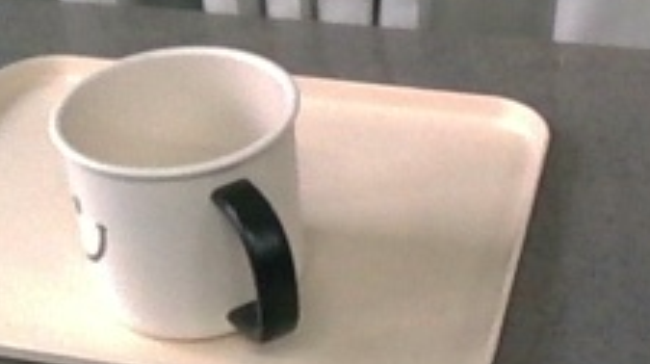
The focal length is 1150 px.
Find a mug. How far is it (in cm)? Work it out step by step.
Pixel: (177, 140)
Edges: (173, 50), (179, 339)
Apparent size = sqrt((179 - 173)**2 + (339 - 50)**2) = 289 px
True size ~ 11.7 cm
Distance = focal length * true size / apparent size = 1150 * 11.7 / 289 = 46.6 cm
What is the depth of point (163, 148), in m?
0.473
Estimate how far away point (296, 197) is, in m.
0.453
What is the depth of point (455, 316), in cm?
47.4
